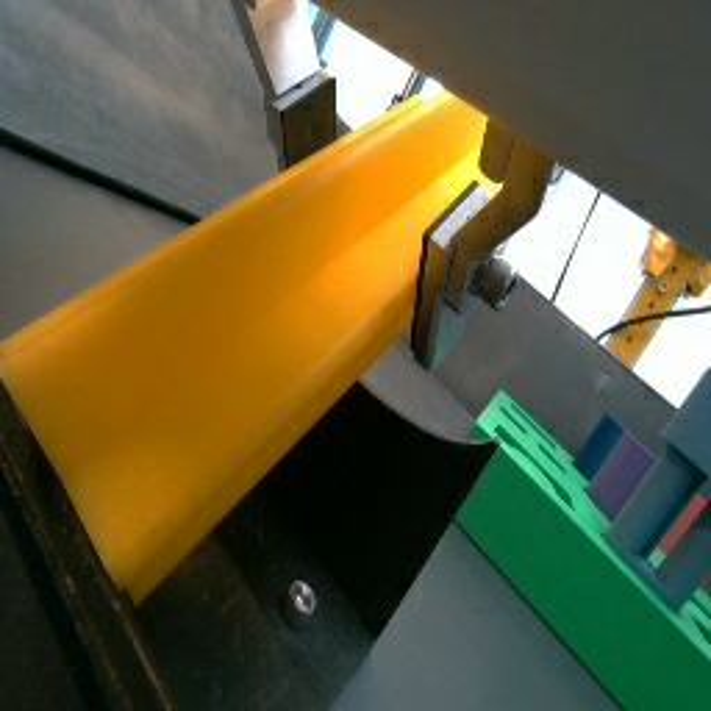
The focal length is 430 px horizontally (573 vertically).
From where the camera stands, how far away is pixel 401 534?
147 millimetres

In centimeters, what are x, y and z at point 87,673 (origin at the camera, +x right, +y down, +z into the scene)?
(-3.9, 3.6, 6.5)

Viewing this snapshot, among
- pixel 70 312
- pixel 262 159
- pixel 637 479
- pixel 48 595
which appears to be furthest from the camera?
pixel 262 159

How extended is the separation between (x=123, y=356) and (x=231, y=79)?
41.9 centimetres

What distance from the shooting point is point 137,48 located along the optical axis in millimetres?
340

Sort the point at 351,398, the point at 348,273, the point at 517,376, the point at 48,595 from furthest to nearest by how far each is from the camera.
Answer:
the point at 517,376, the point at 351,398, the point at 348,273, the point at 48,595

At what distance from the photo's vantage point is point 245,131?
0.453 metres

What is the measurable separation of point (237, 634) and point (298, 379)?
0.199 ft

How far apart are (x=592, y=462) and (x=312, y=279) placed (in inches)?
15.80

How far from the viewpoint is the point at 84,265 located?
0.717 ft

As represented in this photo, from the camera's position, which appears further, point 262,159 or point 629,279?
point 629,279

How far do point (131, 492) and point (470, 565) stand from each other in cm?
22.2

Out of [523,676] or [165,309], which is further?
[523,676]

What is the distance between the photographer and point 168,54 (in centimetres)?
36.9

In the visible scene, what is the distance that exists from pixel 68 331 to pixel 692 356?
4.322ft

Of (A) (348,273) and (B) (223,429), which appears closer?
(B) (223,429)

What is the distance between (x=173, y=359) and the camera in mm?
93

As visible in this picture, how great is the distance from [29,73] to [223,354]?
0.889 ft

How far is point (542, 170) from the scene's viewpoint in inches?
3.30

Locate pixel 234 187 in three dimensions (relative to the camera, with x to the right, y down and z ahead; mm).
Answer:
(-111, -124, 426)

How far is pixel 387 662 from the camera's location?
6.26 inches

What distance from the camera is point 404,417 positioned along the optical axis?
149 mm

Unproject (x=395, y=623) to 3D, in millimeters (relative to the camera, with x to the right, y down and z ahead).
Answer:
(20, 83, 178)
